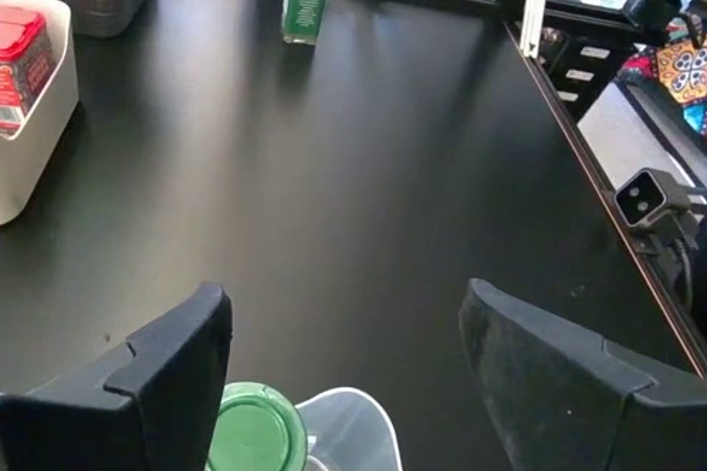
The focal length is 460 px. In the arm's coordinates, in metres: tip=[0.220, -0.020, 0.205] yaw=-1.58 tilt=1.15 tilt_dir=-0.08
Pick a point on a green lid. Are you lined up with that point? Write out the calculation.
Green lid: at (259, 449)
Where the gripper would land, going straight down: (296, 438)
Gap right in the picture ≈ -0.013 m
Gap up in the picture ≈ -0.004 m
Picture right, in the arm's axes = (cos(yaw), sin(yaw)) = (cos(-1.58), sin(-1.58)) = (-0.009, -1.000)
Picture up, in the arm's axes = (-sin(yaw), cos(yaw)) = (1.000, -0.009)
Move = gap right × picture right + gap up × picture up = -0.013 × (-0.009, -1.000) + (-0.004) × (1.000, -0.009) = (-0.004, 0.013) m
Target = tip + move = (0.220, -0.020) + (-0.004, 0.013) = (0.216, -0.007) m
Length of the move = √((-0.004)² + 0.013²) = 0.014 m
Lined up (within 0.02 m)? 0.014 < 0.02, so yes
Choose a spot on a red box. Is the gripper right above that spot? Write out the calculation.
Red box: at (0, 46)
Where the gripper would land, going straight down: (296, 438)
Gap right in the picture ≈ -0.215 m
Gap up in the picture ≈ 0.255 m
Picture right, in the arm's axes = (cos(yaw), sin(yaw)) = (cos(-1.58), sin(-1.58)) = (-0.009, -1.000)
Picture up, in the arm's axes = (-sin(yaw), cos(yaw)) = (1.000, -0.009)
Move = gap right × picture right + gap up × picture up = -0.215 × (-0.009, -1.000) + 0.255 × (1.000, -0.009) = (0.257, 0.213) m
Target = tip + move = (0.220, -0.020) + (0.257, 0.213) = (0.477, 0.193) m
Length of the move = √(0.257² + 0.213²) = 0.334 m
Lined up (within 0.02 m)? 0.334 ≥ 0.02, so no
